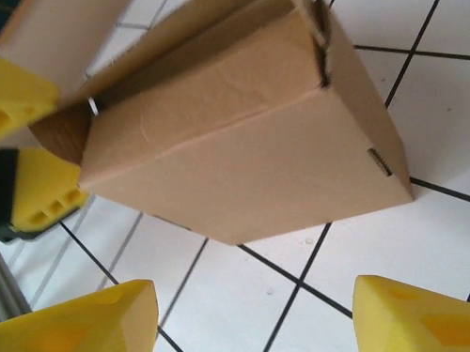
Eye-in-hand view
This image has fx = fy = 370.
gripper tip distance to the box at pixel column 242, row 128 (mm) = 85
